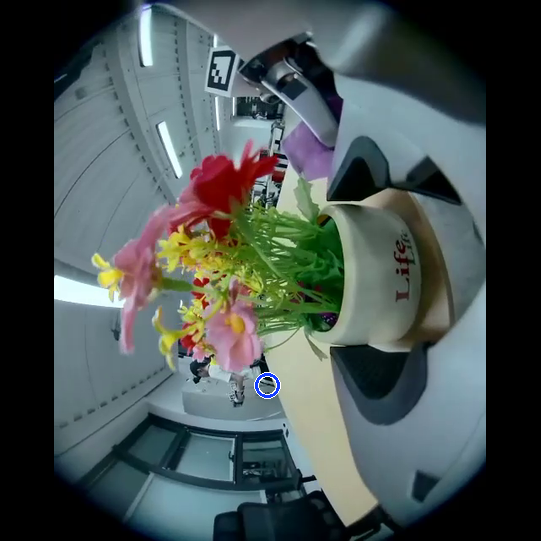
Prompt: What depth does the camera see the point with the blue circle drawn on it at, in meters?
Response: The camera is separated from the point with the blue circle drawn on it by 1.69 metres.

